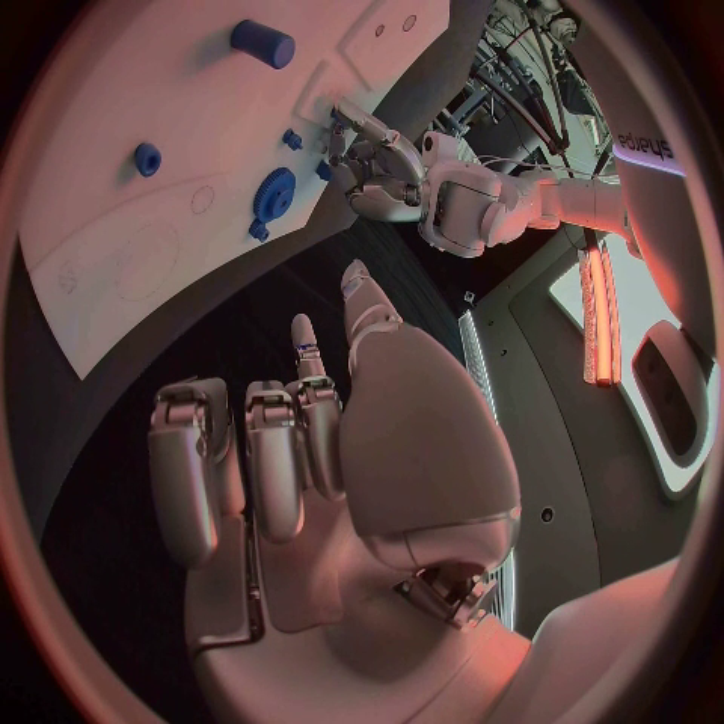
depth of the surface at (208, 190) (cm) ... 12.2
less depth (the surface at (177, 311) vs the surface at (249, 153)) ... surface at (249, 153)
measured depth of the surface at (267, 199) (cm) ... 19.3
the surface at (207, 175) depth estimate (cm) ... 11.0
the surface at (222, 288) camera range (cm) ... 27.5
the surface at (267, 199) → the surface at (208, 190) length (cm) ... 8.2
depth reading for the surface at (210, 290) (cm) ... 24.5
